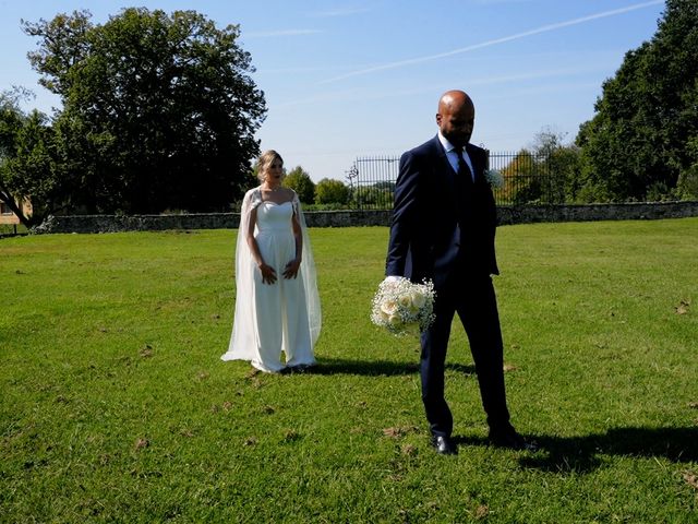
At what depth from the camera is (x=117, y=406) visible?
6.21 metres

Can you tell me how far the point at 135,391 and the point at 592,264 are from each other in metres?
12.4

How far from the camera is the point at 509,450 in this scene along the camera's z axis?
16.2 ft

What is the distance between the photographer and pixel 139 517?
4059 millimetres

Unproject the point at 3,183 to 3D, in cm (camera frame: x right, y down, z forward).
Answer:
(-2709, -612, 5141)

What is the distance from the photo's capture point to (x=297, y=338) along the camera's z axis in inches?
304

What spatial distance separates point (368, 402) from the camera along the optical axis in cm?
618

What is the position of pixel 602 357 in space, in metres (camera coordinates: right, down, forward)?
(2.91, 1.10, 7.52)

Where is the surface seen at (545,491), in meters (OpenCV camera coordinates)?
(1.28, 1.50, 4.27)

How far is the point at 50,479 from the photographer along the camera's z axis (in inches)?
182

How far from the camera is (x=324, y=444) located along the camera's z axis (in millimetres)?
5156

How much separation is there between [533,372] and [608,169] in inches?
1901

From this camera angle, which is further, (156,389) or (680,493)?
(156,389)

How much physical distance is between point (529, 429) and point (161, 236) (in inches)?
1037

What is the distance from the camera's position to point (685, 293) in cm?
1148

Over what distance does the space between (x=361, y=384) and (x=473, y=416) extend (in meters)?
1.42

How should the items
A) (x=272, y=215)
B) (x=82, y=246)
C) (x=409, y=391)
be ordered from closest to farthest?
(x=409, y=391), (x=272, y=215), (x=82, y=246)

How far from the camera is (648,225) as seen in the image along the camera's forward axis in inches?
1141

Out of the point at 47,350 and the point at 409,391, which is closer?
the point at 409,391

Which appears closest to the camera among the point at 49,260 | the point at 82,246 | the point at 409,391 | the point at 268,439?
the point at 268,439

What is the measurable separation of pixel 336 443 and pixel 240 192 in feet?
144

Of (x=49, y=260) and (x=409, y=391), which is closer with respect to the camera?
(x=409, y=391)

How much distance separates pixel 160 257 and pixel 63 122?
27.3m
